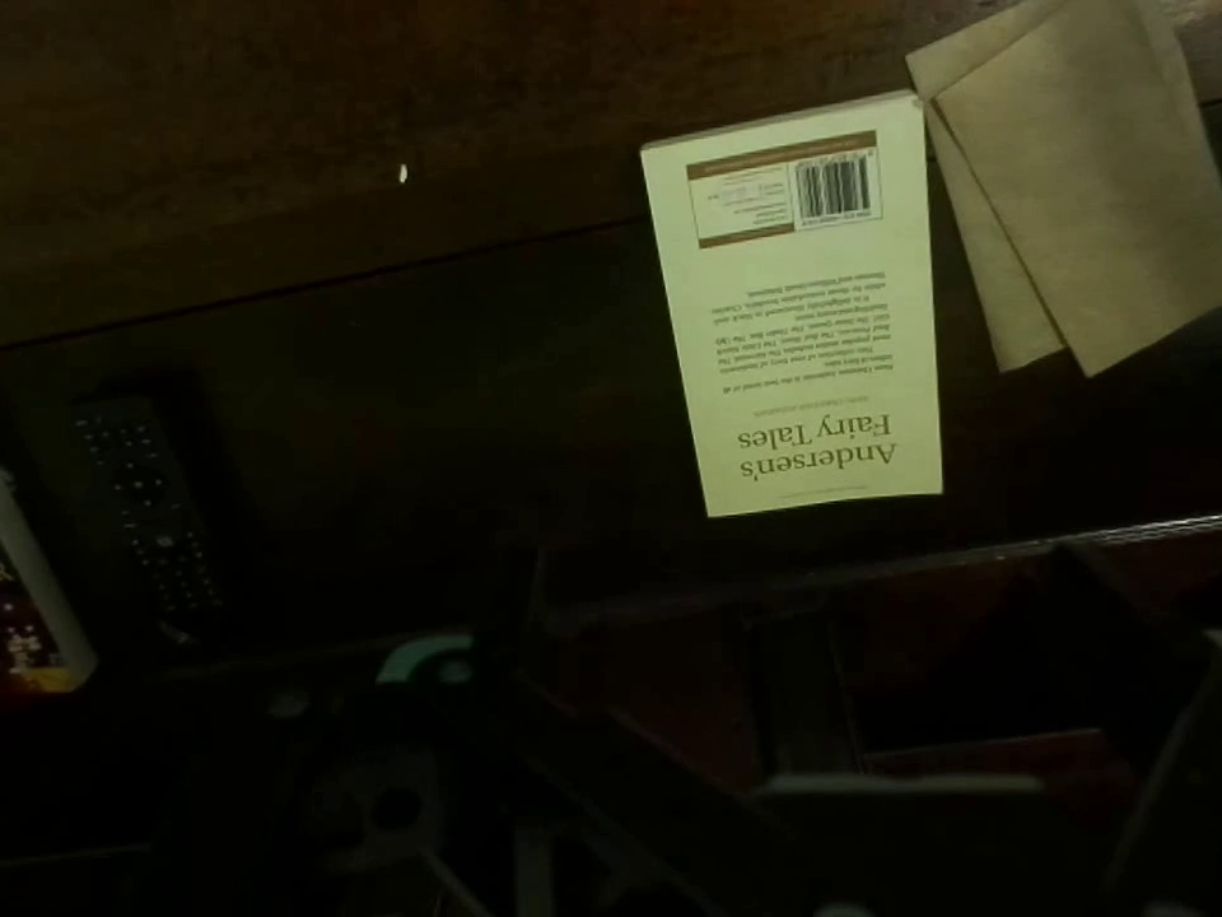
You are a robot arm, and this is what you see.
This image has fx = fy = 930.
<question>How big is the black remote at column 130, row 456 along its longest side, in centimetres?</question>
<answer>15.6</answer>
